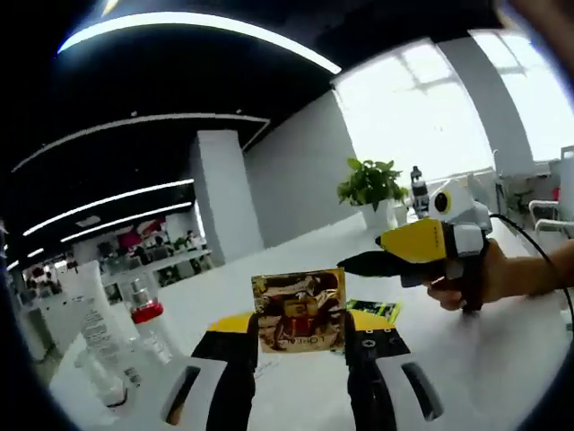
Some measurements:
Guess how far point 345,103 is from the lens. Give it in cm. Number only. 214.9
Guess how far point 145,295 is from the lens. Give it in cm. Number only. 13.1
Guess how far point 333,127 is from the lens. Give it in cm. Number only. 237.1
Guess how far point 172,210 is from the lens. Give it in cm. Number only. 398.9
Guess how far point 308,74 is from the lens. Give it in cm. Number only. 211.2
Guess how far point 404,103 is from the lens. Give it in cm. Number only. 164.8
